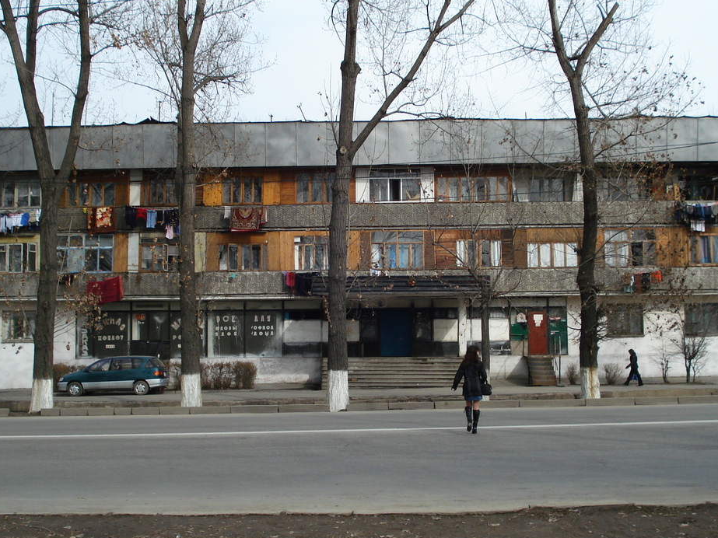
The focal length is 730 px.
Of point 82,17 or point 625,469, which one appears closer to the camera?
point 625,469

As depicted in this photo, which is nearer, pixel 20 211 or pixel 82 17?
pixel 82 17

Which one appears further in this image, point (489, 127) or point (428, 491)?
point (489, 127)

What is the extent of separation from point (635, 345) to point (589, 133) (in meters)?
14.5

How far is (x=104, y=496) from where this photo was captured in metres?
7.49

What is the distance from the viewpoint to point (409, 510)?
261 inches

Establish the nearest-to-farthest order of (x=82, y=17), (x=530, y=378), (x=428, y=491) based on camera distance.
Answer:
1. (x=428, y=491)
2. (x=82, y=17)
3. (x=530, y=378)

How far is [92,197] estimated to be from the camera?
1301 inches

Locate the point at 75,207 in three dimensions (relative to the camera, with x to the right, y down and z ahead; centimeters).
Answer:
(-1273, -278, 3280)

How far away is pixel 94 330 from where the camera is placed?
32510 millimetres

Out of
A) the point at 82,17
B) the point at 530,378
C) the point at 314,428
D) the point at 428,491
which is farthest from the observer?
the point at 530,378

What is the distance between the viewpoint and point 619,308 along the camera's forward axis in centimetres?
3093

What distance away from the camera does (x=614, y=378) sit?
99.5 ft

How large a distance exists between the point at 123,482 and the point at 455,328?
82.4ft

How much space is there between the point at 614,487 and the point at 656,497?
1.89 ft

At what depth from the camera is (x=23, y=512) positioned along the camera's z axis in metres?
6.78

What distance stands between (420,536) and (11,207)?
1271 inches

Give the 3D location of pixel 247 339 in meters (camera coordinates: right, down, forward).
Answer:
(-4.95, 3.13, 32.45)

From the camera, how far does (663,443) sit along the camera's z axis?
10.2 m

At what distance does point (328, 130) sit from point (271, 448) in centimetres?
2141

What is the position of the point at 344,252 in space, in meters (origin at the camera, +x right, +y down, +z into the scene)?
(-0.35, -0.42, 18.11)

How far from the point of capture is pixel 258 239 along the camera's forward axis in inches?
1257

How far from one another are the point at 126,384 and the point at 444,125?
53.5 feet
